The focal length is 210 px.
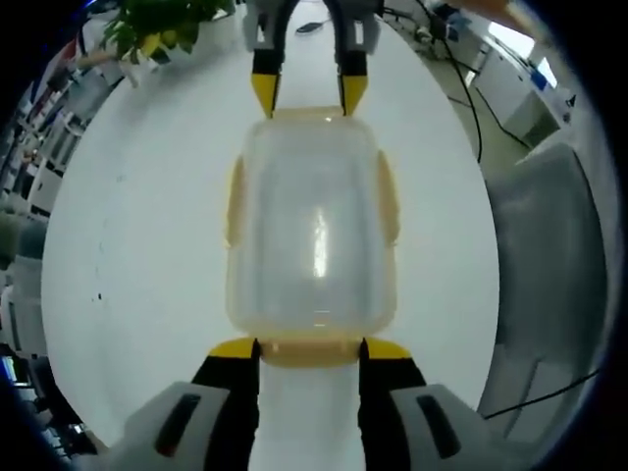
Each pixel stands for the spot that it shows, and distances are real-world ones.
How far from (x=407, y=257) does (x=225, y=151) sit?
0.829 ft

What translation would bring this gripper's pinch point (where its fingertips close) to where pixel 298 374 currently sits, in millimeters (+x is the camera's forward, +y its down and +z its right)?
(50, 78, -8)

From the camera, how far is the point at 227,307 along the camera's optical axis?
191 millimetres

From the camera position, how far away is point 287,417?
162mm

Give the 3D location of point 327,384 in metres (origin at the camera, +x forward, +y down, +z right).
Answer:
(0.171, 0.140, 0.017)

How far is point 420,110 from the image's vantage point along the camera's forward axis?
0.803 feet

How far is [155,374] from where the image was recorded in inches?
6.78

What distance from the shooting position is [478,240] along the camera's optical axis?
7.72 inches

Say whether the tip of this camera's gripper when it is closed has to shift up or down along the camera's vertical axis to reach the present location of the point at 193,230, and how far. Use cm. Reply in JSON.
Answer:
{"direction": "up", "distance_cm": 6.6}

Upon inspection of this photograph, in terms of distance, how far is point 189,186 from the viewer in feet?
0.738

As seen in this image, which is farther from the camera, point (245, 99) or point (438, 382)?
point (245, 99)

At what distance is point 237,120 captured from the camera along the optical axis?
247mm

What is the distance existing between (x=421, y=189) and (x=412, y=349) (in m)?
0.179

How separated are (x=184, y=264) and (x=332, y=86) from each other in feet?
1.081

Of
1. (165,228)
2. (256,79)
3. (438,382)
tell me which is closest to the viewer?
(256,79)

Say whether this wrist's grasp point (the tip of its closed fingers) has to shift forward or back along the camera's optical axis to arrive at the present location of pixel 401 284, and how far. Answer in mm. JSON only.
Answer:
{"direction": "forward", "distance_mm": 66}

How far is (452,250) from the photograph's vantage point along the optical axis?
19.5 cm

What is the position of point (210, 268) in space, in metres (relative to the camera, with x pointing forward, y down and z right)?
(0.201, 0.026, -0.106)

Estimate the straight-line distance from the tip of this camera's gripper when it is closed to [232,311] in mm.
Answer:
102

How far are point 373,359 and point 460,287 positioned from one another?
0.578ft

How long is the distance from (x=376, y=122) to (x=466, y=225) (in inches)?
7.09

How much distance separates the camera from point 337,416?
161 mm

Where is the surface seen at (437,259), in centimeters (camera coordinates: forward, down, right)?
(19.4, 1.7, 13.8)

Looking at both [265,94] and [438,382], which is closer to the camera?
[265,94]

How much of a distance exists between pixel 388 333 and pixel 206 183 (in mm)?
264

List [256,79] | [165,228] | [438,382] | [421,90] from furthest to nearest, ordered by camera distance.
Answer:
[421,90] > [165,228] > [438,382] > [256,79]

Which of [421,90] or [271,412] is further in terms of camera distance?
[421,90]
